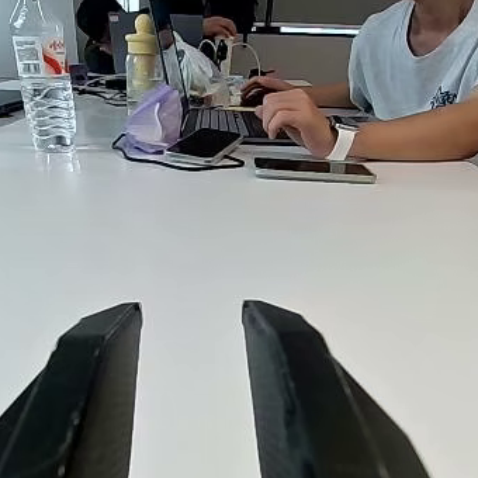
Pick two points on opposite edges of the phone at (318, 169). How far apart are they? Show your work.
True size ≈ 15.2 cm
Opposite edges: (254, 166), (371, 173)
Size in the image = √((371 - 254)² + (173 - 166)²) = 117 px
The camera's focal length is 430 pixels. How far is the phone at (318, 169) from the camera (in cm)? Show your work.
Depth = focal length · true size / size in the image = 430 · 15.2 / 117 = 55.9 cm
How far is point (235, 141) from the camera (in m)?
0.68
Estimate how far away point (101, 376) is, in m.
0.07
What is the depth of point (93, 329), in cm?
7.9
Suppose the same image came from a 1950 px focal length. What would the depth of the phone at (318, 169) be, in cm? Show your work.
Depth = focal length · true size / size in the image = 1950 · 15.2 / 117 = 253.3 cm
